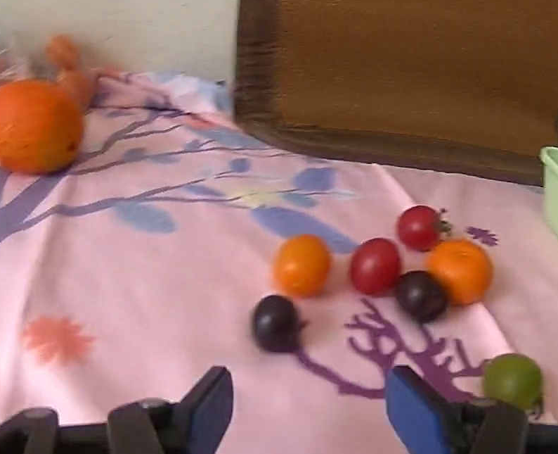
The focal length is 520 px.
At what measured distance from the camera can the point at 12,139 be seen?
0.988 ft

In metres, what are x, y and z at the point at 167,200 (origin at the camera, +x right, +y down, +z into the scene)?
(-0.070, -0.017, 0.326)

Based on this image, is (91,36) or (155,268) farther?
(91,36)

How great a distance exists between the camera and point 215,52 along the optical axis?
48.0 cm

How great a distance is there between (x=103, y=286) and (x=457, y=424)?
19.6cm

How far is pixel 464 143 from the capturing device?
483 mm

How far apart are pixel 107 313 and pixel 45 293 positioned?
0.034m

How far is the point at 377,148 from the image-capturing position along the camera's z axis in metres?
0.450

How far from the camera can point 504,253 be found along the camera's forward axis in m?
0.342

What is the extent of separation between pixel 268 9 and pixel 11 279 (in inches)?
13.09

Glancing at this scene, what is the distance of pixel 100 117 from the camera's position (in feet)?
1.424

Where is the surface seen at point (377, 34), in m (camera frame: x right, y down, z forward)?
(0.091, -0.183, 0.469)

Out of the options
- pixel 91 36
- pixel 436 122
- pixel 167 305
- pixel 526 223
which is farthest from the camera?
pixel 436 122

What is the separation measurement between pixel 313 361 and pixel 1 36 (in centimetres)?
30.8

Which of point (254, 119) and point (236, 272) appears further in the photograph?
point (254, 119)

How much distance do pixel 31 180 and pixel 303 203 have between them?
185 millimetres

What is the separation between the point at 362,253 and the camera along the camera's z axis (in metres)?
0.273

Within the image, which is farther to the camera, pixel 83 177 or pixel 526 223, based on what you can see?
pixel 526 223

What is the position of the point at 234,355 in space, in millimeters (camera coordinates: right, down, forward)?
(-20, 57, 228)

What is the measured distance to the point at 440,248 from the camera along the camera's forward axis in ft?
0.934

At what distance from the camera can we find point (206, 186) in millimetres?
350

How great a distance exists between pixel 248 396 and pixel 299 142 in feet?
0.885

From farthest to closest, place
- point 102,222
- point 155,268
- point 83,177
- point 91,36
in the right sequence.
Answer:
point 91,36, point 83,177, point 102,222, point 155,268
